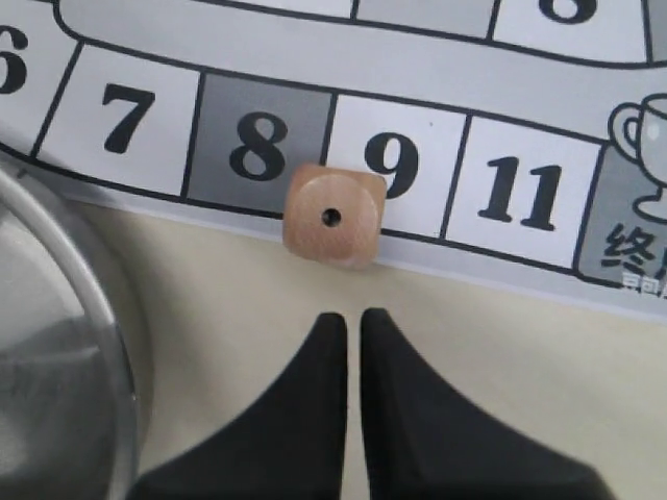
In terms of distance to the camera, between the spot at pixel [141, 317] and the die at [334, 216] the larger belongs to the spot at pixel [141, 317].
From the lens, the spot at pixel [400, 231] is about 18.1cm away.
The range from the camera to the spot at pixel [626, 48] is 17.4cm.
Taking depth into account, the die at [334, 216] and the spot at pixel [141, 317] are 8.3cm apart.
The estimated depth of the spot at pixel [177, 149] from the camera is 18.1cm.
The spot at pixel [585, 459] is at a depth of 18.7cm.
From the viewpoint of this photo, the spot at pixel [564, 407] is 18.5cm away.
